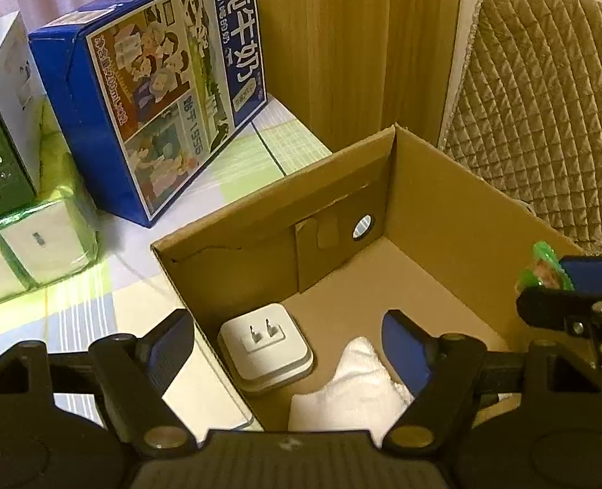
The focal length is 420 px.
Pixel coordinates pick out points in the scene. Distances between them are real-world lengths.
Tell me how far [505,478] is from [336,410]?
0.749ft

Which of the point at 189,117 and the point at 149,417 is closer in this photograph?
the point at 149,417

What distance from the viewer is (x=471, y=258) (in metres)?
0.324

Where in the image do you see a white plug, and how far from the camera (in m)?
(267, 347), 0.308 m

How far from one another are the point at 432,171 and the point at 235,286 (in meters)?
0.176

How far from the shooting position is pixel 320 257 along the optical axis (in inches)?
14.13

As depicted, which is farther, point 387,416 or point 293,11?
point 293,11

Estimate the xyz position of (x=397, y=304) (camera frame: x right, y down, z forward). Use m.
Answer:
(0.085, 0.054, 0.364)

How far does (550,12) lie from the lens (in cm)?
51.5

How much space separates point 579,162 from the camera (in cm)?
57.3

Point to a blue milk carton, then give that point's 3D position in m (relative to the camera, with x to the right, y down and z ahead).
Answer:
(166, 89), at (-0.136, -0.156, 0.390)

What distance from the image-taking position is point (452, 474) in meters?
0.053

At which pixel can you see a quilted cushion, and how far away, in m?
(565, 95), 0.556 m

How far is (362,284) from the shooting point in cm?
38.0

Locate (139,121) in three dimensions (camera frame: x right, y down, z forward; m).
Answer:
(-0.155, -0.117, 0.370)

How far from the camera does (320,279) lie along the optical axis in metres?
0.383

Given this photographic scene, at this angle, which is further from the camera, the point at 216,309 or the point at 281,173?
the point at 281,173

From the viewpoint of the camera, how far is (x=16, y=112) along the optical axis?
30.8 centimetres

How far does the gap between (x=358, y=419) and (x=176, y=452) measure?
0.719 ft

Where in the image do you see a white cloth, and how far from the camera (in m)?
(351,392), 0.267 m

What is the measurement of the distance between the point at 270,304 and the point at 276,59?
43.2 cm
